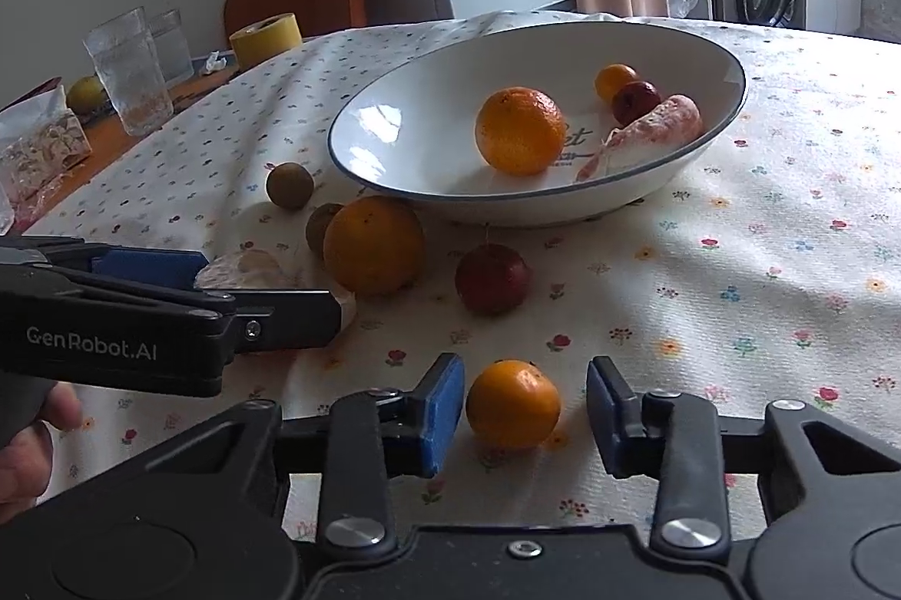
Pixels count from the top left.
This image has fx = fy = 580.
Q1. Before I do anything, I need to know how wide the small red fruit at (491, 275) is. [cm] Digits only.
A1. 2.6

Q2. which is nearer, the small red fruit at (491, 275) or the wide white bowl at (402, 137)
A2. small red fruit

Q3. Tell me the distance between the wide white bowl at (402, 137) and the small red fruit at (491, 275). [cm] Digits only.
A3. 13.3

